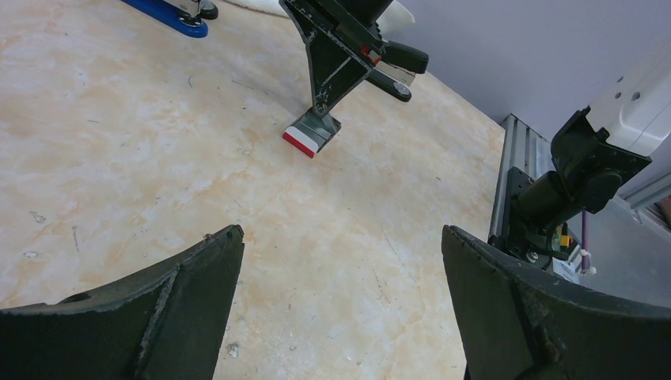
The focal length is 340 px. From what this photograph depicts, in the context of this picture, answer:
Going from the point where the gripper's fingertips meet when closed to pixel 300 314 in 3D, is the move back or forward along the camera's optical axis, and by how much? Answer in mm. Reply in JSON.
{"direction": "forward", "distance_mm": 98}

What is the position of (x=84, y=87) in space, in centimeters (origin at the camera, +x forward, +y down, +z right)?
(28.1, -8.5, -21.4)

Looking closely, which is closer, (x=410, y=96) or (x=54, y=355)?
(x=54, y=355)

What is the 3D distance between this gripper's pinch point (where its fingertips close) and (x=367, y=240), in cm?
17.5

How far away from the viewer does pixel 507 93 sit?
0.690 meters

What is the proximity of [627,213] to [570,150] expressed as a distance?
1.323 ft

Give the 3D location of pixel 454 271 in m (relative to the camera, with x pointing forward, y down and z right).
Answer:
(0.131, 0.031, 0.044)

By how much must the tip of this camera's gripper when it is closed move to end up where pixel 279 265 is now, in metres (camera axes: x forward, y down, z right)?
(0.115, 0.039, -0.047)

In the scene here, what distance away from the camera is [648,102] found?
1.043 ft

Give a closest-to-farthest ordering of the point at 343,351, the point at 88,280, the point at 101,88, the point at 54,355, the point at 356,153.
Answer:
the point at 54,355, the point at 88,280, the point at 343,351, the point at 101,88, the point at 356,153

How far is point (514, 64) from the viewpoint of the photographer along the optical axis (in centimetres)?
65.6

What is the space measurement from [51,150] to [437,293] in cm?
32.9

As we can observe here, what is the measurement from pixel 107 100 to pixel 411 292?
1.012ft

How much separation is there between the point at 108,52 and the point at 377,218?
0.300m

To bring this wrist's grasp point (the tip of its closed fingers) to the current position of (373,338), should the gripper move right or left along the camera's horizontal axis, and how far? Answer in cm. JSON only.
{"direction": "right", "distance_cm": 2.5}

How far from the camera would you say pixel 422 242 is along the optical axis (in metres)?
0.353

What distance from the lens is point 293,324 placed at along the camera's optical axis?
0.789 feet

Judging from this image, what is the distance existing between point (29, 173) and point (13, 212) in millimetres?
30

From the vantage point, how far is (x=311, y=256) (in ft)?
0.922

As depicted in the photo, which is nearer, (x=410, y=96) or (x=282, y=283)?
(x=282, y=283)

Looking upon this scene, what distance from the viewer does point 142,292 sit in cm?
7.8

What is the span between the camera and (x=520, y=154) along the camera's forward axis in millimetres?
599

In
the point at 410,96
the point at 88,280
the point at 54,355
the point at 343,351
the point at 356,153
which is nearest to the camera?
the point at 54,355

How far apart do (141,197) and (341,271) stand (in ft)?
0.535

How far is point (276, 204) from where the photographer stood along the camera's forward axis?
0.298 m

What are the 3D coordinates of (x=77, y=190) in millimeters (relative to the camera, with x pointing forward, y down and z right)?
(229, 0, -178)

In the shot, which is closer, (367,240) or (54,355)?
(54,355)
